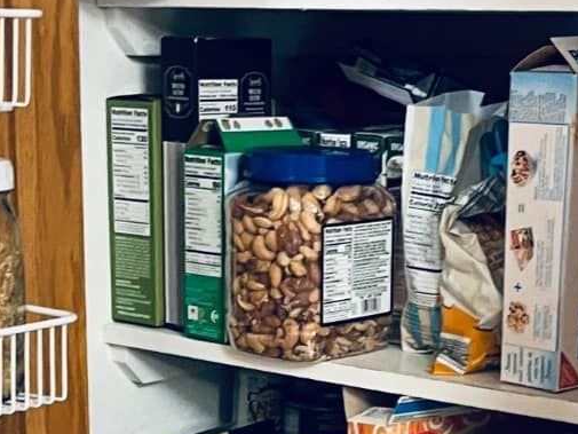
- Tell me the distance from the viewpoint to the spot at [421, 415]. Use metres. Leave out the unit.
= 1.80
- Estimate the camera's range to the green box at [135, 210]. Use metres. Leave out the unit.
= 1.93
- So how far away from us is the spot at [117, 71] in this picture? Use metres. Leave out the unit.
= 1.94
- In this picture, how far from the camera is the spot at [567, 291]? Use metres. Leave out the unit.
= 1.67
- Tell me how far it is between the green box at [135, 210] and the spot at [421, 415]. Use metres. Leave out the unit.
= 0.30
- How far does the camera sit from the spot at [325, 337]? Use metres. Leave out the unit.
= 1.81
- I'd like to know the distance between the spot at [567, 291] and the spot at [117, 71]. Use metres. Leave out the unit.
= 0.46
